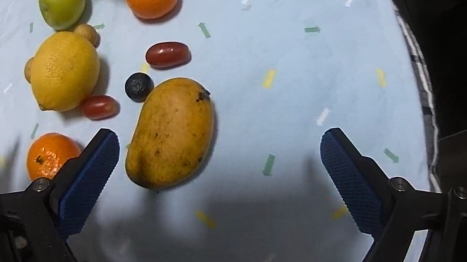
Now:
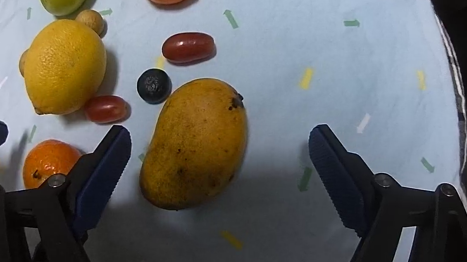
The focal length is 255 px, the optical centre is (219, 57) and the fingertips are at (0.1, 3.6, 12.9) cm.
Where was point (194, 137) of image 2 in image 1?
[168, 123]
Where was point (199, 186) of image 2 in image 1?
[173, 165]
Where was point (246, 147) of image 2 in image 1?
[215, 136]
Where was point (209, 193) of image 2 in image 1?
[182, 172]
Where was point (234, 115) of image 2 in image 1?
[200, 106]
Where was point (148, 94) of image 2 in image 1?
[134, 93]
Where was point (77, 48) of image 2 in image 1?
[75, 55]
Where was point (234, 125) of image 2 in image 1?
[200, 114]
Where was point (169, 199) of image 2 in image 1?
[148, 177]
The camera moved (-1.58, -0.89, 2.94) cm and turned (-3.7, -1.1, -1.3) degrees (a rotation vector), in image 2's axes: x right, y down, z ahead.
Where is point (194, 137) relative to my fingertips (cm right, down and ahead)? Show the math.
In image 1: (168, 123)
Lens distortion: small
Corrected for the turn = (168, 123) rotated by (3.7, 1.1, 1.3) degrees = (172, 104)
Disparity in y = 104 - 137 = -33 px
Pixels from centre = 104 - 57 = 47 px
Depth = (focal length * move down - pixels from centre * move ahead) / disparity = (255 * (-0.89) - 47 * 2.94) / (-33) = (-226.95 - 138.18) / (-33) = -365.13 / (-33) = 11.1 cm
Right of the camera = (x - centre x) * depth / focal length = (194 - 219) * 11.1 / 255 = -1.1 cm
Down from the camera = (y - centre y) * depth / focal length = (137 - 57) * 11.1 / 255 = 3.5 cm
Offset = (right, down, depth) - fingertips = (-1.1, 3.5, 11.1) - (0.1, 3.6, 12.9) = (-1.2, -0.1, -1.8) cm
Between the fingers? yes
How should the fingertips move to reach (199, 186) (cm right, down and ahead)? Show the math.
In image 1: (173, 165)
Lens distortion: too large to triangulate
Depth ≈ 11.0 cm
Right of the camera ≈ -1.0 cm
Down from the camera ≈ 6.1 cm
Offset = (right, down, depth) - fingertips = (-1.0, 6.1, 11.0) - (0.1, 3.6, 12.9) = (-1.1, 2.5, -1.9) cm
Between the fingers? no
